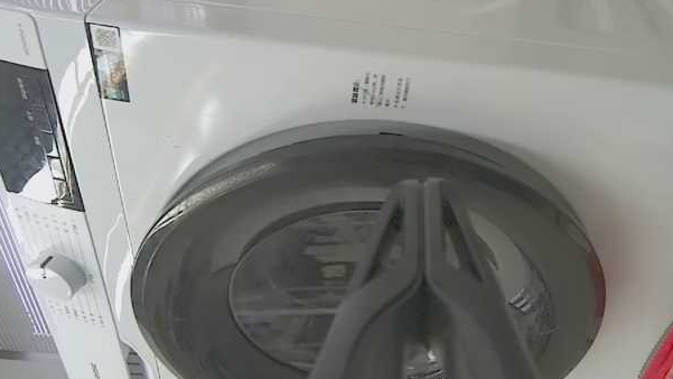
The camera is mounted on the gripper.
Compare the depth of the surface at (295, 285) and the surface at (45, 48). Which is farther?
The surface at (295, 285).
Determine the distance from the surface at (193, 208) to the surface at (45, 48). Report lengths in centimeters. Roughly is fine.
18 cm.
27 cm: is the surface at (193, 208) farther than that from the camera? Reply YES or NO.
YES.
